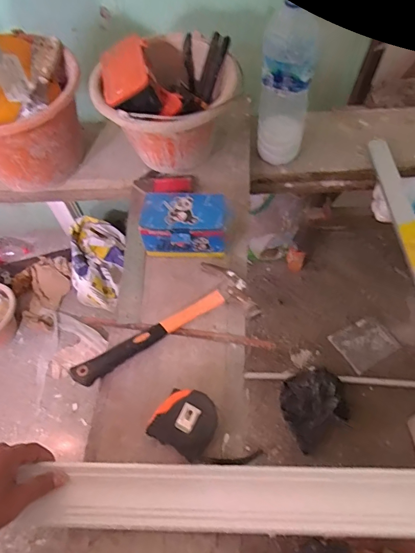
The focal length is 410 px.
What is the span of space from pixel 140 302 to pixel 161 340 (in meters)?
0.08

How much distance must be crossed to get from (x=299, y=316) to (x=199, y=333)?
0.98 m

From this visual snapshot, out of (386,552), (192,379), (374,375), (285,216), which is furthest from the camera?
(285,216)

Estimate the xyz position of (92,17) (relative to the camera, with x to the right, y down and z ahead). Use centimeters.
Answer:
(-28.4, -63.9, 100.4)

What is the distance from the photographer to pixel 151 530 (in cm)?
49.5

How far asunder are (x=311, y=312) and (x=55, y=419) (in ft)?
3.25

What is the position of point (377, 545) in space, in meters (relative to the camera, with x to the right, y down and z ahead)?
(0.471, 0.745, 1.126)

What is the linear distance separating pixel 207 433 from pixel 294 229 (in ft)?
3.68

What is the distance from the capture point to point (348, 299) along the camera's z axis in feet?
5.04

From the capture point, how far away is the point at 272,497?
48.9cm

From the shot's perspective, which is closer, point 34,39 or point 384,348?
point 34,39

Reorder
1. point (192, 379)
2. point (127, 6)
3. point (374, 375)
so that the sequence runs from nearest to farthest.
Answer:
1. point (192, 379)
2. point (127, 6)
3. point (374, 375)

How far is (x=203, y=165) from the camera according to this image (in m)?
0.81

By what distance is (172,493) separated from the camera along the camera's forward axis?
0.50 metres

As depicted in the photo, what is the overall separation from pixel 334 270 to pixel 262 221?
364mm

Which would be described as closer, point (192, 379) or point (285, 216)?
point (192, 379)

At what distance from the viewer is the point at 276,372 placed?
4.555 feet

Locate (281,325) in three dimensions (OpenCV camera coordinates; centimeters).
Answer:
(27.6, 18.1, 151.0)

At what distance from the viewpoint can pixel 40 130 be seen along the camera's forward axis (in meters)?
0.71

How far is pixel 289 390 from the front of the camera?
1312 millimetres

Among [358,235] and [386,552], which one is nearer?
[386,552]

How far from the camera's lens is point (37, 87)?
724 millimetres

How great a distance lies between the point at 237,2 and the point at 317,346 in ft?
3.55
